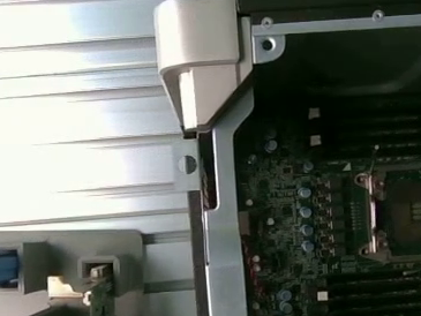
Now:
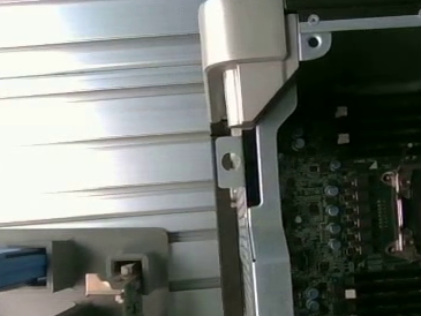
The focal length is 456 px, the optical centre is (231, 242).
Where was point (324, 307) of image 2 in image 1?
[298, 309]
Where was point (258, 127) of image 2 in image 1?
[215, 130]
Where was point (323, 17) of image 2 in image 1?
[277, 20]
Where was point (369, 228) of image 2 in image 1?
[342, 230]
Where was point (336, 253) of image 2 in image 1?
[309, 255]
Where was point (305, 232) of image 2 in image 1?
[278, 234]
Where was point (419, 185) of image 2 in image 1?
[392, 186]
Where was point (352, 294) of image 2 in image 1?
[324, 296]
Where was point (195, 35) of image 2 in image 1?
hidden
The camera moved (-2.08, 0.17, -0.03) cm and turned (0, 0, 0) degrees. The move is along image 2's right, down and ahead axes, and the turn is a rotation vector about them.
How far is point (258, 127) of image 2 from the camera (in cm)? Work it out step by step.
Match in image 1: (215, 130)
Lens distortion: small
With the camera's turn undone = (215, 130) rotated by (0, 0, 0) degrees = (215, 130)
Shift in x = 215 - 258 = -43 px
Pixels from centre = 215 - 231 = -16 px
Depth = (focal length × move right - pixels from centre × move ahead) / shift = (456 × (-2.08) - (-16) × (-0.03)) / (-43) = (-948.48 - 0.48) / (-43) = -948.96 / (-43) = 22.1 cm
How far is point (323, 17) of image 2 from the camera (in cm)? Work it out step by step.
Match in image 1: (277, 20)
Lens distortion: small
With the camera's turn undone = (277, 20) rotated by (0, 0, 0) degrees = (277, 20)
Shift in x = 277 - 323 = -46 px
Pixels from centre = 277 - 231 = 46 px
Depth = (focal length × move right - pixels from centre × move ahead) / shift = (456 × (-2.08) - 46 × (-0.03)) / (-46) = (-948.48 - (-1.38)) / (-46) = -947.1 / (-46) = 20.6 cm
